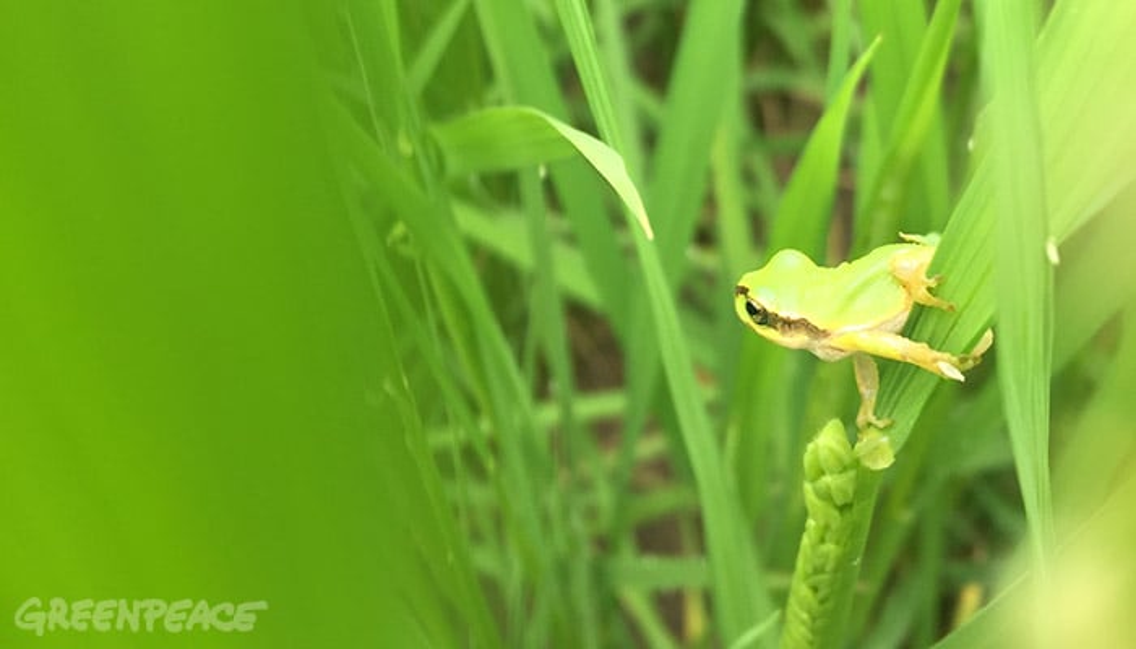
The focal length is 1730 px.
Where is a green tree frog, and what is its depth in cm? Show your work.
Location: (851, 312)
Opposite edges: (734, 289), (990, 341)
Apparent size = √((990 - 734)² + (341 - 289)²) = 261 px
Actual size ≈ 3.0 cm
Depth = focal length · actual size / apparent size = 1730 · 3.0 / 261 = 19.9 cm
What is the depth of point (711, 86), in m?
0.263
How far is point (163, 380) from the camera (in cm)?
14.6
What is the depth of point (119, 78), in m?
0.136
